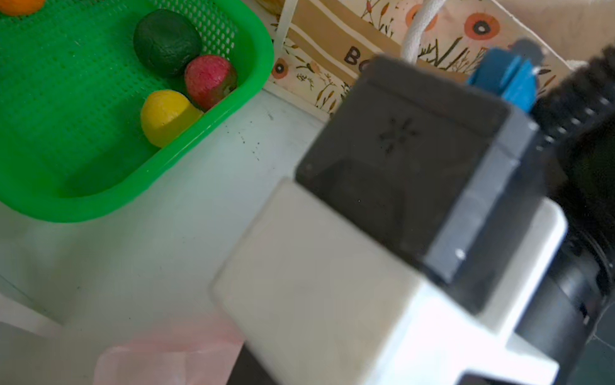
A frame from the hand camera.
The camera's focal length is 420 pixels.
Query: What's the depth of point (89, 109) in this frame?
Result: I'd say 19in.
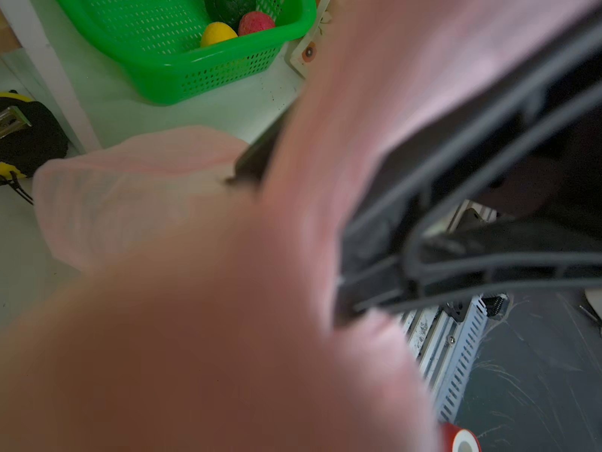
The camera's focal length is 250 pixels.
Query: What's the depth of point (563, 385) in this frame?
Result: I'd say 18in.
